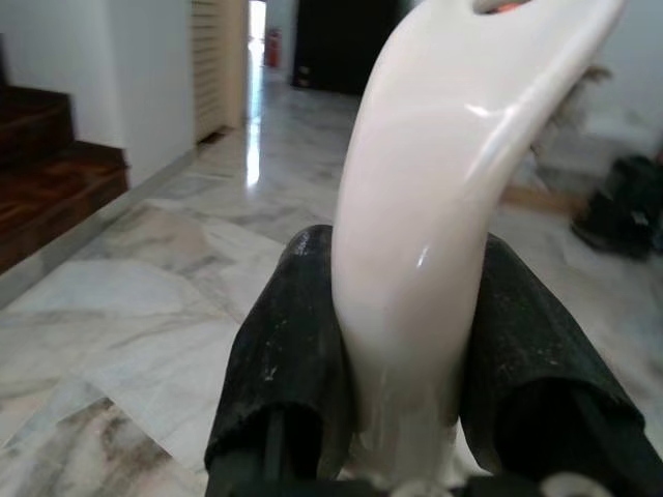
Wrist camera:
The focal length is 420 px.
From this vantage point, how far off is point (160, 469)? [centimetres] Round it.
83 cm

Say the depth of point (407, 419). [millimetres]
64 mm

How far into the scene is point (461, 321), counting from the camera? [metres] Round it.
0.06 m

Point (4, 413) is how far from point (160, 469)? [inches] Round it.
14 in

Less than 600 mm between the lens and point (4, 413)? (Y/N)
N

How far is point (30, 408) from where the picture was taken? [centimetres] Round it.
90 cm

